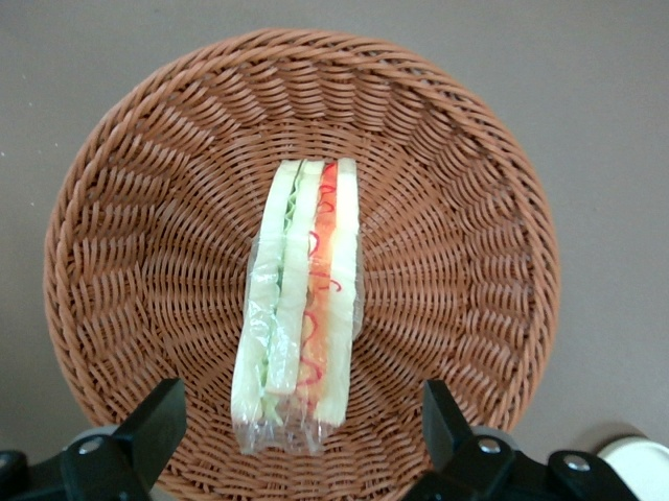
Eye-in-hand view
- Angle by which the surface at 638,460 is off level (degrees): 3
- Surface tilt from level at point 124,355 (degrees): 59
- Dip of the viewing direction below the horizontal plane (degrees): 83
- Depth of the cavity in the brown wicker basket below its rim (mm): 48
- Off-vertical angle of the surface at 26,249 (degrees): 90
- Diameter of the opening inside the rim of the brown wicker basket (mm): 261
